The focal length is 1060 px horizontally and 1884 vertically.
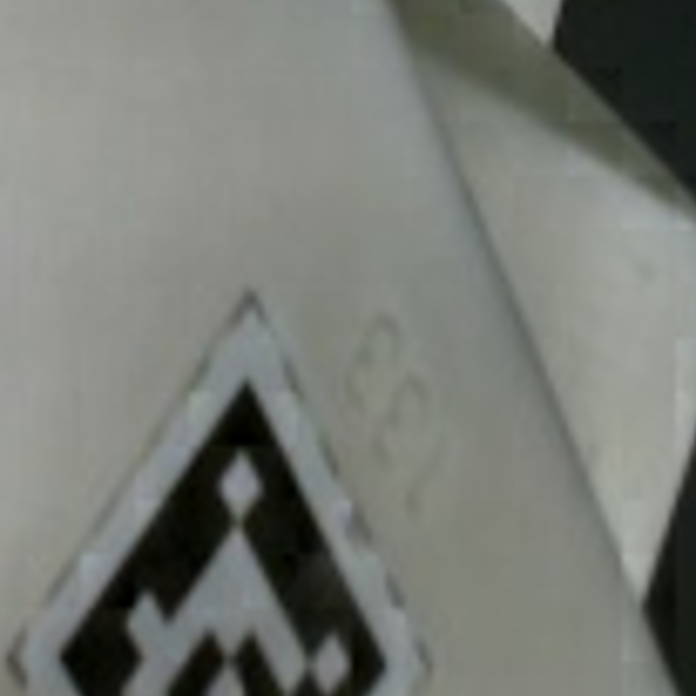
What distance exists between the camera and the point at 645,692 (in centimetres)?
9.7

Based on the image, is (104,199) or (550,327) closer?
(104,199)

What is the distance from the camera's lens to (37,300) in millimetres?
78

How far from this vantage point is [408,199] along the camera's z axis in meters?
0.08

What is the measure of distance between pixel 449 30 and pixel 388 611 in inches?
2.44

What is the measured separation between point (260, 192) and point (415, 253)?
1.3 cm

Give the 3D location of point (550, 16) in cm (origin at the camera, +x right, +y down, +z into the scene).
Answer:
(4.2, -3.9, 23.2)

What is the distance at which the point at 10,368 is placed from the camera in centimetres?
7.9

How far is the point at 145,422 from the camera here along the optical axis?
0.08 m

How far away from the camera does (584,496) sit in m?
0.09

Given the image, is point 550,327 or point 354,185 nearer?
point 354,185

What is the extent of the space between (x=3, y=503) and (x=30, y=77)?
1.9 centimetres

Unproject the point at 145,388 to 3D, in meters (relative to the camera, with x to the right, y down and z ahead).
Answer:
(-0.016, 0.002, 0.081)

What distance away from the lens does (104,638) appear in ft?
0.27

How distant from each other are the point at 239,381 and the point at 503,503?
0.077ft

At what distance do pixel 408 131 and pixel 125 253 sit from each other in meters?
0.02

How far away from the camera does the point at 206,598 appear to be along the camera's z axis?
8.5cm

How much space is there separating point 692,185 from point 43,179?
23.3cm

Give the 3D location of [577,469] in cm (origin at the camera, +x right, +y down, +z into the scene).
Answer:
(1.9, 0.6, 9.2)

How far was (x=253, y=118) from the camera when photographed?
80mm
